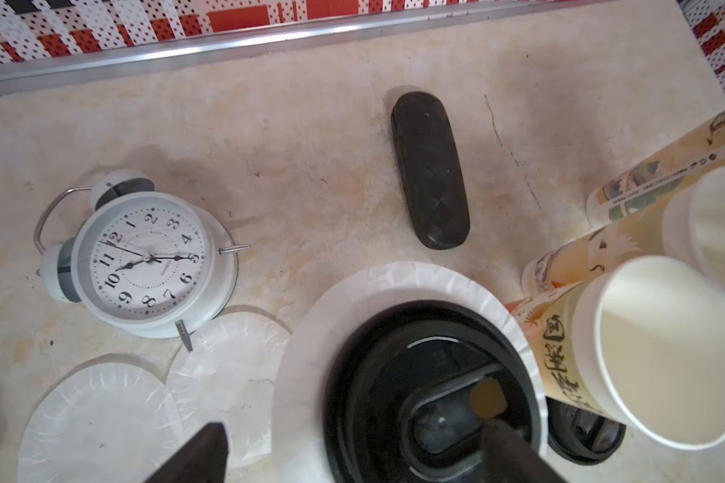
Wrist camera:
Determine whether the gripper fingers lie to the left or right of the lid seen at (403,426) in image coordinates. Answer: left
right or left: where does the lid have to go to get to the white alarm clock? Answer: left
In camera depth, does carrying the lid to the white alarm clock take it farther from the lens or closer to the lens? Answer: farther
